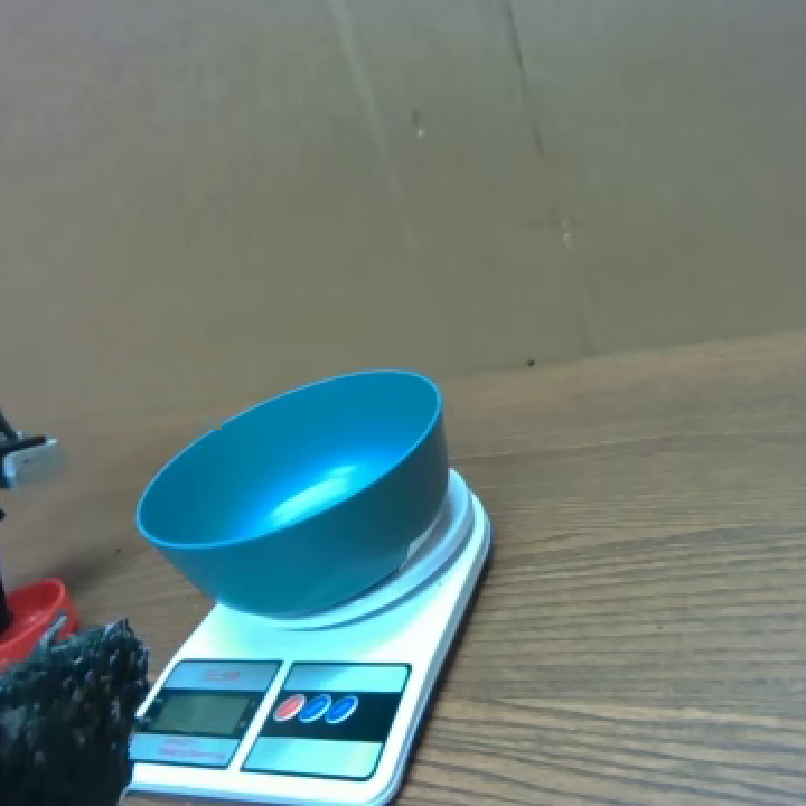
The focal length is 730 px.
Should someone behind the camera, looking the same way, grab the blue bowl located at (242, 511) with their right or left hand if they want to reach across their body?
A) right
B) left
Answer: A
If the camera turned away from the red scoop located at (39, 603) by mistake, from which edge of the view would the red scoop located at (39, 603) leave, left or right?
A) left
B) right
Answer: A
